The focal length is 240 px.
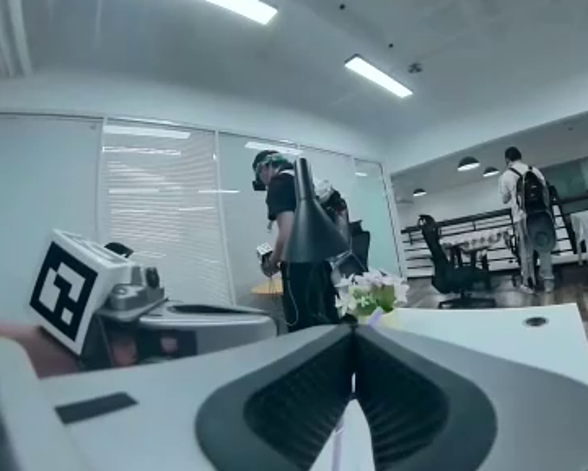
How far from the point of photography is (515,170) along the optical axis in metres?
1.971

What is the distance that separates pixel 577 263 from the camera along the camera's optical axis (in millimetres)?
1905

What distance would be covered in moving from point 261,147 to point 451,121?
321.2 centimetres

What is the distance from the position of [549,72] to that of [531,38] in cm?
62.3

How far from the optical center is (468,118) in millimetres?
3115

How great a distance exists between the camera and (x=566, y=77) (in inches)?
67.40

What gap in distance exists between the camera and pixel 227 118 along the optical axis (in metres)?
2.803

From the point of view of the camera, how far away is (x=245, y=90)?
9.779ft

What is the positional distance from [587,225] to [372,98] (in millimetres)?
3605

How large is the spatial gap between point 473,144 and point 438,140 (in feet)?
2.049

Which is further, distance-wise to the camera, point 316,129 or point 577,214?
point 316,129

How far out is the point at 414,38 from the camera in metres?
2.563

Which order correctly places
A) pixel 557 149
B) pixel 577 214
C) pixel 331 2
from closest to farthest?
1. pixel 577 214
2. pixel 331 2
3. pixel 557 149

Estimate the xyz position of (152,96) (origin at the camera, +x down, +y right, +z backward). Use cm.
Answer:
(-141.2, -159.6, -237.4)

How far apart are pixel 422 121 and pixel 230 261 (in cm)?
395.0

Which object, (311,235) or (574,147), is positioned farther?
(574,147)

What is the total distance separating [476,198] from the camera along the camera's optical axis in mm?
4058

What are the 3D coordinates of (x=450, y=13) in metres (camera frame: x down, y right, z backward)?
(-2.918, 1.853, -2.017)

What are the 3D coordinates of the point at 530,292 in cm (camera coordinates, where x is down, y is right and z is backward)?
(69.9, 244.6, -184.0)

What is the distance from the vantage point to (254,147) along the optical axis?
2928 mm

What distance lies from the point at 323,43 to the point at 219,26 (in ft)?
4.332

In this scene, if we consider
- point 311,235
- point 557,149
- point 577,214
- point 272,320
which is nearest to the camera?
point 272,320
